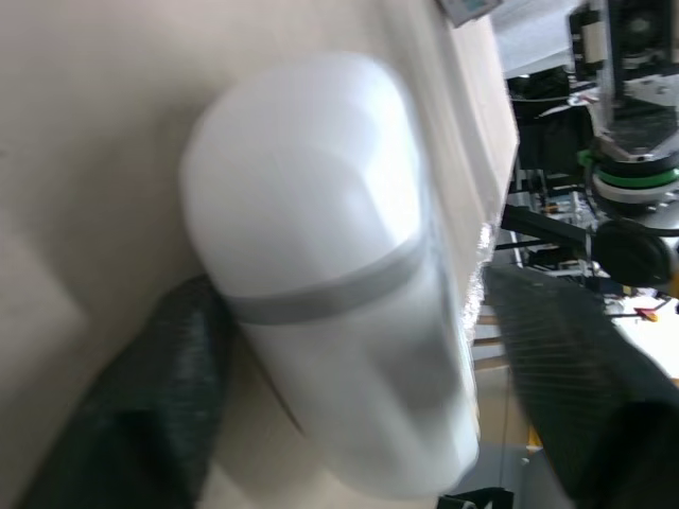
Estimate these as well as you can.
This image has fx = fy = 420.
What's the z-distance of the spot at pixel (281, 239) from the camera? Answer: about 2.6 inches
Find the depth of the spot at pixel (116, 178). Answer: about 3.1 inches
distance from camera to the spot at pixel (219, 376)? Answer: about 2.9 inches
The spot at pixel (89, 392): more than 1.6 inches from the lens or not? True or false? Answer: true
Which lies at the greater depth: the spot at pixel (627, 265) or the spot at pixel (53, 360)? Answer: the spot at pixel (627, 265)
